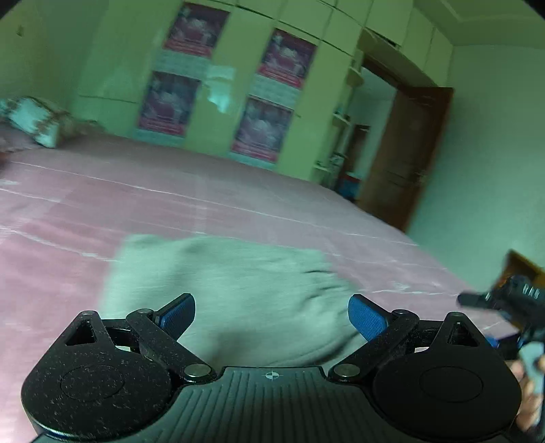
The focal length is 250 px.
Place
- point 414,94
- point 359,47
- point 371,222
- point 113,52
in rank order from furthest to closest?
point 414,94 → point 359,47 → point 113,52 → point 371,222

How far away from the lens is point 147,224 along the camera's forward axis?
1.285 feet

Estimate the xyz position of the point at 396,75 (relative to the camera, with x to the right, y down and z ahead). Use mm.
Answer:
(1483, -1922, 2331)

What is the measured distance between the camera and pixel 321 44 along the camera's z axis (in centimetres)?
162.9

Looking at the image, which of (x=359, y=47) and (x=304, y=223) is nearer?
(x=304, y=223)

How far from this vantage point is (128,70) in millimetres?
1327

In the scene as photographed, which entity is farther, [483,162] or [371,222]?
[483,162]

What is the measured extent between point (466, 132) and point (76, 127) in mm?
2986

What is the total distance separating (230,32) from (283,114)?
801mm

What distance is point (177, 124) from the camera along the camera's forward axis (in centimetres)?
164.9

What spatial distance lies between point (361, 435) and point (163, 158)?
3.245ft

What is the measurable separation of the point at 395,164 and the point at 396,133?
396mm

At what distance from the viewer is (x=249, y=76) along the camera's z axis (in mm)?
1637

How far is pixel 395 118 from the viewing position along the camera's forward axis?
2.61 meters

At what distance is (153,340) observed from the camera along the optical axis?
7.3 centimetres

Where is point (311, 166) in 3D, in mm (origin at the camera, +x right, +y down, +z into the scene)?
(332, -594, 2114)

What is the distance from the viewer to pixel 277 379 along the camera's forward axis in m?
0.06

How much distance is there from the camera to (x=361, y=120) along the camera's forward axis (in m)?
5.42

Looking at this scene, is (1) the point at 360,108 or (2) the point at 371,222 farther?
(1) the point at 360,108

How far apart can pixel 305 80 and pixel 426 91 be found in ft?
5.35

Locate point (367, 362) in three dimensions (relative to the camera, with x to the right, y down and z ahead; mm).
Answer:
(28, 37, 65)

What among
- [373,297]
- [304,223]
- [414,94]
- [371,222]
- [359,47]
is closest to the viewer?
[373,297]

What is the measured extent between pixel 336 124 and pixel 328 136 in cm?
16.3
